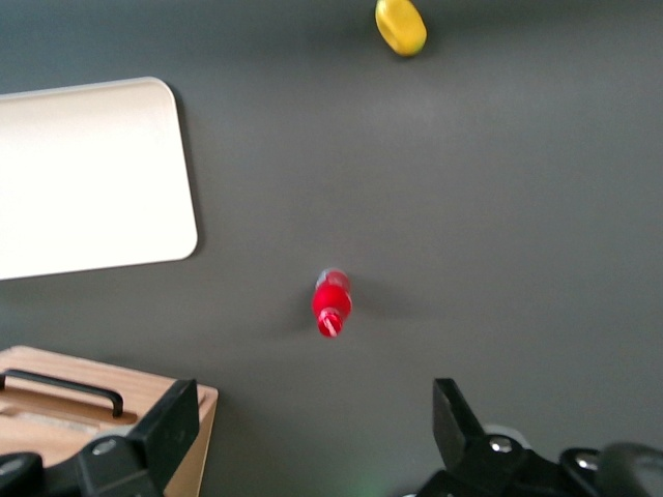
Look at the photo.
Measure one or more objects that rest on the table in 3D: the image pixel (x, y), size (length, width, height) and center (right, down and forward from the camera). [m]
- red bottle: [332, 303]; [0.054, 0.050, 0.148]; [0.001, 0.067, 0.545] m

